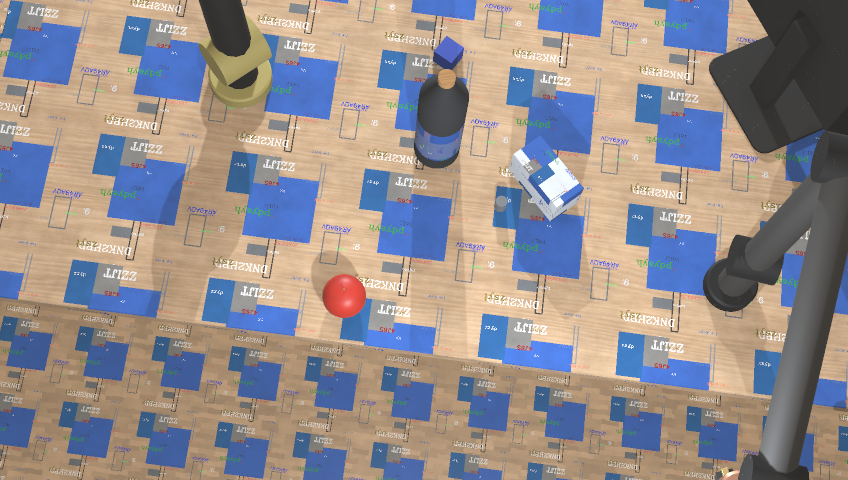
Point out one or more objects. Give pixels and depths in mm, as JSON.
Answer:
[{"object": "monitor", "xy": [797, 56], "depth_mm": 2281}, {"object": "box", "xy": [545, 178], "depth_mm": 2343}]

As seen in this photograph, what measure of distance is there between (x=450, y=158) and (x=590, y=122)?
11.58 inches

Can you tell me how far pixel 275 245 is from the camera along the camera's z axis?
2.36 metres

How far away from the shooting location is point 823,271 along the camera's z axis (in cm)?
176.7

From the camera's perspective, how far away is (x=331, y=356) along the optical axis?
123.18 inches

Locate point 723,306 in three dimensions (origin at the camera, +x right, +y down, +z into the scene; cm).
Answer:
(55.2, 12.2, 233.8)

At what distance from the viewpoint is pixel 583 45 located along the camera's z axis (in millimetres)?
2523

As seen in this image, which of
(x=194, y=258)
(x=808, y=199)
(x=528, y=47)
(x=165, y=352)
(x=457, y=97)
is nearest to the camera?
(x=808, y=199)

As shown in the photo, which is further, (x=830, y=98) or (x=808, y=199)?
(x=830, y=98)

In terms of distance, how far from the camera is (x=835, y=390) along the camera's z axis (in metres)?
2.33

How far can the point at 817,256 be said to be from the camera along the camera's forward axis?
5.816 ft

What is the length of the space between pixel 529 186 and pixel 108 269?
795 mm

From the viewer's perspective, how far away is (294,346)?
3132 millimetres

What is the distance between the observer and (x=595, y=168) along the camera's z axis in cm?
244.1

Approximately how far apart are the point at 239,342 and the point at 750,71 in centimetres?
139.2

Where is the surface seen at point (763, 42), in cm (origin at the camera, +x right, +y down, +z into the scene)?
(67.7, -39.4, 253.3)

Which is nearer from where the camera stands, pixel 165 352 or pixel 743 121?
pixel 743 121

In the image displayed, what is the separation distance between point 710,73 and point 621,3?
228 mm
